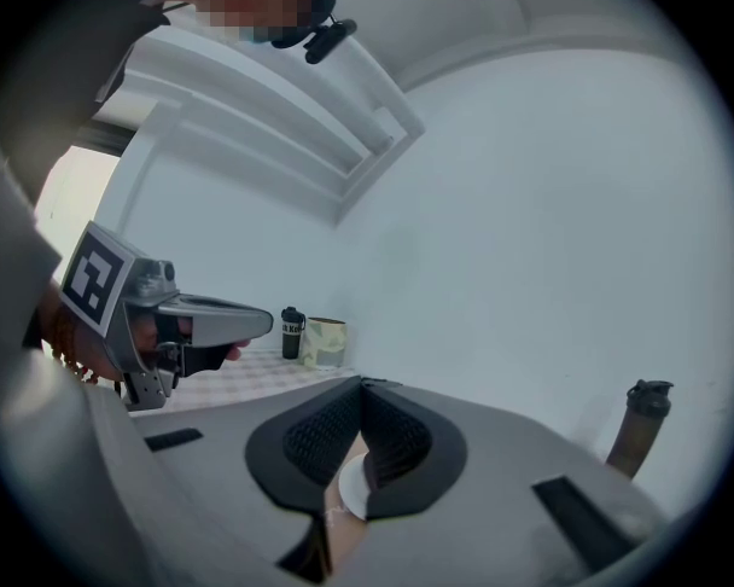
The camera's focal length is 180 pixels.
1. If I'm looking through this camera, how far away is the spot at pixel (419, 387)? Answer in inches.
~20.8 in
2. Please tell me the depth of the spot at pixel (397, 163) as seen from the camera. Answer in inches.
~27.1 in
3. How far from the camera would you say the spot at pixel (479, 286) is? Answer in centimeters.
~44.8 cm
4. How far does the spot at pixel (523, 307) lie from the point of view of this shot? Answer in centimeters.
~36.8 cm
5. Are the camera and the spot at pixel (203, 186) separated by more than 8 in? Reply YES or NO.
YES
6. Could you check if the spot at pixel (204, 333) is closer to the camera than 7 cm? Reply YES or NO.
NO
